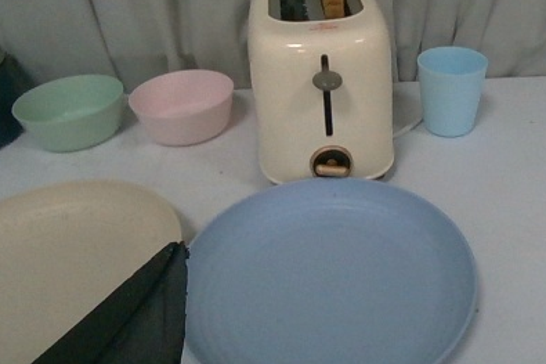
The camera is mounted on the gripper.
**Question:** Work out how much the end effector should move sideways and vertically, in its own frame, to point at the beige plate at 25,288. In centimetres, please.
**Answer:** 26.5 to the left, 26.5 down

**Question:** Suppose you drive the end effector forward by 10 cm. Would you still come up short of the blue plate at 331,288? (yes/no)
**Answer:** Yes.

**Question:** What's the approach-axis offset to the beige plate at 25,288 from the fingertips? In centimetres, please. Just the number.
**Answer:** 23.5

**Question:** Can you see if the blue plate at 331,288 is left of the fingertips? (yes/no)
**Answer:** Yes.

